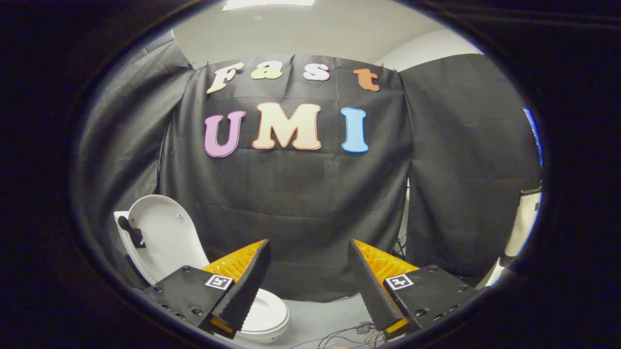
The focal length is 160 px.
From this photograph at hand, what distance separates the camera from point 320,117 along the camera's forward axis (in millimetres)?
765

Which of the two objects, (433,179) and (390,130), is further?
(390,130)

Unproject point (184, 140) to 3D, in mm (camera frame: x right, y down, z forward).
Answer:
(-815, -290, 726)

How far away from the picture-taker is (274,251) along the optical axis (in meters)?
0.738

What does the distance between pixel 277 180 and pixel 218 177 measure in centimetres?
33.8

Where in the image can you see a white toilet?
(266,315)

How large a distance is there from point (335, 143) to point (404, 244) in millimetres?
876

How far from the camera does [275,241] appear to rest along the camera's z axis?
2.425ft

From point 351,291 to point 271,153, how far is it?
102.3 cm

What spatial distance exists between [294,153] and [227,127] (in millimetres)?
433

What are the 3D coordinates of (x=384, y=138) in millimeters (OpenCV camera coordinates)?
(391, -268, 786)

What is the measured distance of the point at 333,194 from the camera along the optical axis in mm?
758

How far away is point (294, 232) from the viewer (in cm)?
74.4

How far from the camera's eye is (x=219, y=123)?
74.7 cm

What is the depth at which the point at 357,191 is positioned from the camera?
2.515 feet

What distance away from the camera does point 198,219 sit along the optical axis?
0.731 m
